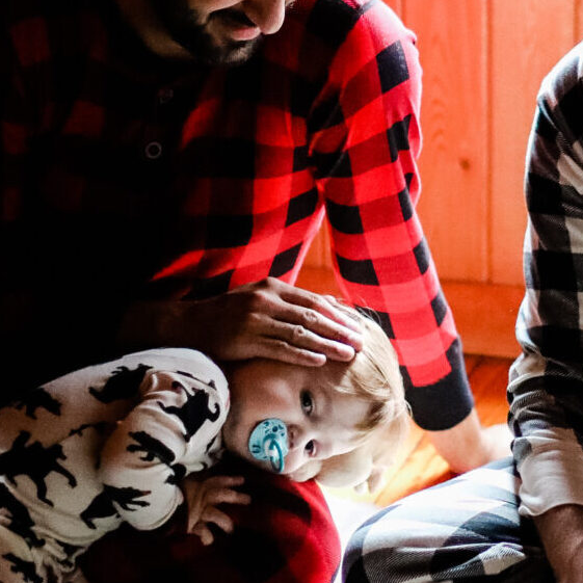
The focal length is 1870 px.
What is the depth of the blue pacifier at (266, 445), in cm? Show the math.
Endpoints: (275, 417), (275, 472)
Actual size: about 5.9 cm
Size in the image = 472 - 417 = 55 px
Distance from the camera = focal length * actual size / size in the image = 1870 * 5.9 / 55 = 200.6 cm
